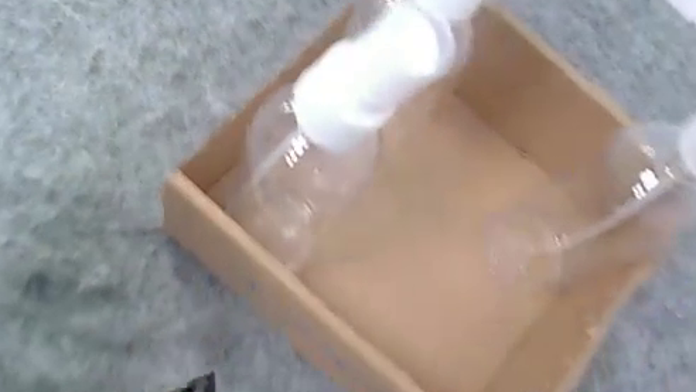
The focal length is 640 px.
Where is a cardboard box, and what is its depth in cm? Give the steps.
Position in the image: (398, 310)
Opposite edges: (304, 357), (569, 66)
Size in the image = √((569 - 304)² + (357 - 66)²) = 394 px
Physical size ≈ 16.2 cm
Distance = focal length · physical size / size in the image = 640 · 16.2 / 394 = 26.3 cm
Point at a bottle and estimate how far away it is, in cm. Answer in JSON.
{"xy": [618, 212], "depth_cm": 22.8}
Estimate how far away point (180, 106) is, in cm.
28.8
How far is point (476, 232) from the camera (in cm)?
29.6
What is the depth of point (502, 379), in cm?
27.3
